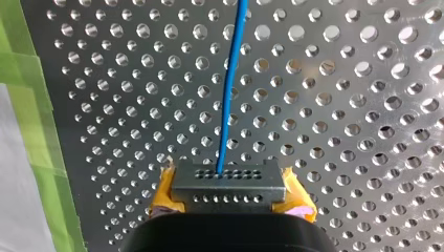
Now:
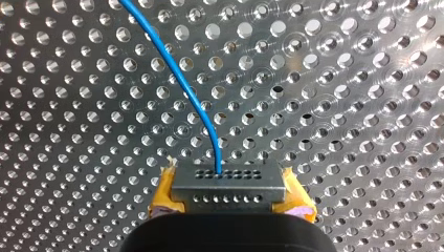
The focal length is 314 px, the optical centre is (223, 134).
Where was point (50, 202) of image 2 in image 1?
hidden
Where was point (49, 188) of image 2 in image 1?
hidden
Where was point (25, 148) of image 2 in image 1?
hidden
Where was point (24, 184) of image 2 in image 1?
hidden
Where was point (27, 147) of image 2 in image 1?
hidden
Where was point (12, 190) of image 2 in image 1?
hidden
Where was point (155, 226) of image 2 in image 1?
on the gripper
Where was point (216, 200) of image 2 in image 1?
moved
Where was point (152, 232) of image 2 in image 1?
on the gripper
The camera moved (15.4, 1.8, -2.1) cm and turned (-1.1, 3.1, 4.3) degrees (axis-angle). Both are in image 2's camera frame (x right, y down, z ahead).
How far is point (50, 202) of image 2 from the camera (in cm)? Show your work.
Match in image 1: hidden, so can't triangulate
Estimated depth: about 30.3 cm
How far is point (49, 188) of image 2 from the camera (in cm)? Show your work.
Match in image 1: hidden, so can't triangulate
Estimated depth: about 29.2 cm
